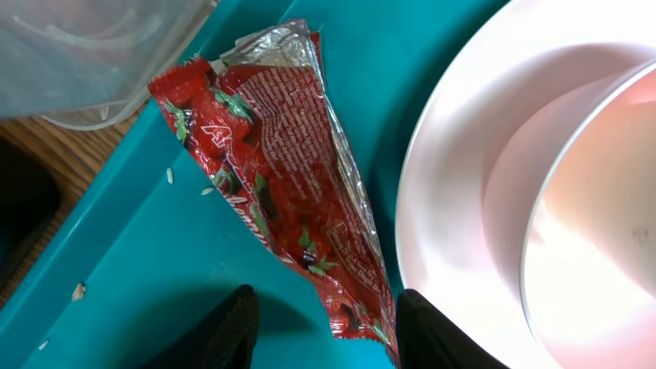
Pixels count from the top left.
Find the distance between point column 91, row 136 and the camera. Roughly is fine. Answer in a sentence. Measured from the camera, point column 91, row 136 is 5 in away.
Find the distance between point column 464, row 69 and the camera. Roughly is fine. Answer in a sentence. Measured from the camera, point column 464, row 69 is 5 in away.
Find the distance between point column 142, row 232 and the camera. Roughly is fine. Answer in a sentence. Measured from the camera, point column 142, row 232 is 6 in away.
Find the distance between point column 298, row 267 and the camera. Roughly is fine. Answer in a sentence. Measured from the camera, point column 298, row 267 is 5 in away.
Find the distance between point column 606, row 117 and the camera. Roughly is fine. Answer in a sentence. Measured from the camera, point column 606, row 117 is 4 in away.
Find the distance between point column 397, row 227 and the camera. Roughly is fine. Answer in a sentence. Measured from the camera, point column 397, row 227 is 5 in away.
